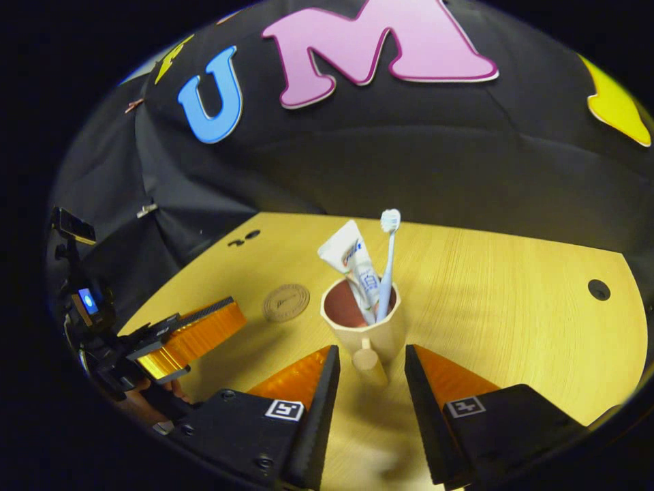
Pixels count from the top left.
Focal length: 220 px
### Is the spot at pixel x=492, y=291 or the worktop at x=516, y=307 the nearer one?
a) the spot at pixel x=492, y=291
b) the worktop at x=516, y=307
b) the worktop at x=516, y=307

### Is the spot at pixel x=271, y=354 or the spot at pixel x=392, y=399 the nearer one?
a) the spot at pixel x=392, y=399
b) the spot at pixel x=271, y=354
a) the spot at pixel x=392, y=399

### Is the spot at pixel x=385, y=348 or the spot at pixel x=265, y=308 the nearer one?
a) the spot at pixel x=265, y=308
b) the spot at pixel x=385, y=348
b) the spot at pixel x=385, y=348

### Is the spot at pixel x=210, y=260 or the spot at pixel x=517, y=165 the nearer one?
a) the spot at pixel x=517, y=165
b) the spot at pixel x=210, y=260
a) the spot at pixel x=517, y=165

### Measure how far the worktop at x=516, y=307 and the spot at pixel x=517, y=165 are from each other.
a) 4.9 inches
b) 9.2 inches
c) 17.2 inches
b) 9.2 inches

### What distance separates the spot at pixel x=492, y=291 from the spot at pixel x=392, y=399?
a) 8.2 inches
b) 1.9 inches
c) 3.9 inches
a) 8.2 inches

### Let me check the distance from the spot at pixel x=265, y=308 to the spot at pixel x=271, y=354.
a) 12.5 inches
b) 4.2 inches
c) 7.2 inches
b) 4.2 inches

